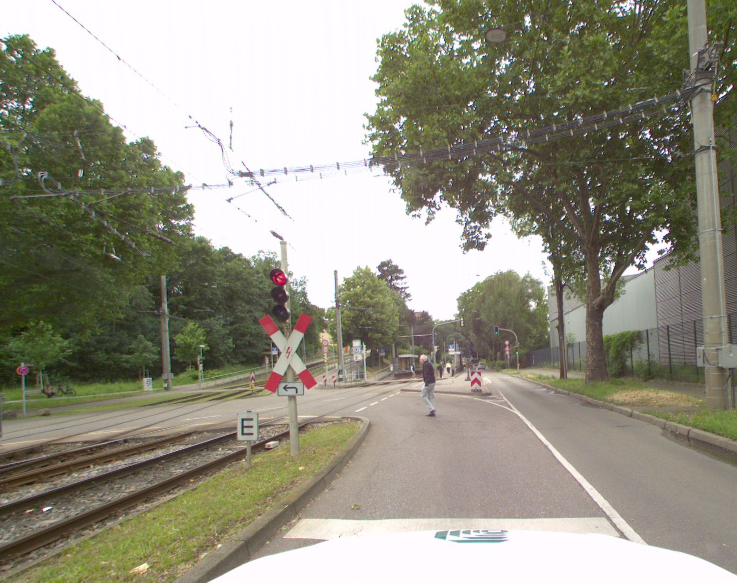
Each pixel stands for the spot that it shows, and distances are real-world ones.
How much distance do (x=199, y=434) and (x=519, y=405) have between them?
9987mm

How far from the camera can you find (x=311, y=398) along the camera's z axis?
82.1 ft

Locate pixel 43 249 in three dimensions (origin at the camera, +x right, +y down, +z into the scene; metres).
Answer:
(-16.84, -1.86, 29.22)

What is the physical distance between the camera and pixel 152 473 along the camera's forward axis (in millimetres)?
8583

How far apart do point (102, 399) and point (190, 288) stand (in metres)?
28.1

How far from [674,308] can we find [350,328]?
41.2 metres

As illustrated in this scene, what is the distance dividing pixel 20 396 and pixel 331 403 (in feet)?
117

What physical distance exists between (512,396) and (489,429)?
34.7 feet

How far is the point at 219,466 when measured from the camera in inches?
327

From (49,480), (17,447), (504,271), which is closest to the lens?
(49,480)

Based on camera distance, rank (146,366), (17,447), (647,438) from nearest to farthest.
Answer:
1. (647,438)
2. (17,447)
3. (146,366)

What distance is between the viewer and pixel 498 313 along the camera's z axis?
66.6m

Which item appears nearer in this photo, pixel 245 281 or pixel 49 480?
pixel 49 480

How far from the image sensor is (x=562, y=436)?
832 centimetres

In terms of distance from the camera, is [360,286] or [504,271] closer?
[360,286]

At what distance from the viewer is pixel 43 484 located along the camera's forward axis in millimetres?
8880

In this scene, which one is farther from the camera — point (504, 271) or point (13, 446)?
point (504, 271)

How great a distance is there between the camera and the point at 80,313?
32822mm

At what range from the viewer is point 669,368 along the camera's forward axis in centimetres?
1786

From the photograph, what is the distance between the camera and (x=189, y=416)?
19157mm

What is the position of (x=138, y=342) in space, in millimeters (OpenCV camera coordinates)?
(-26685, 6527, 61454)

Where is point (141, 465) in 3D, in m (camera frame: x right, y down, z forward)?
(-3.99, 3.16, 8.87)

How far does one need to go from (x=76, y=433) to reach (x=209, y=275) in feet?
171
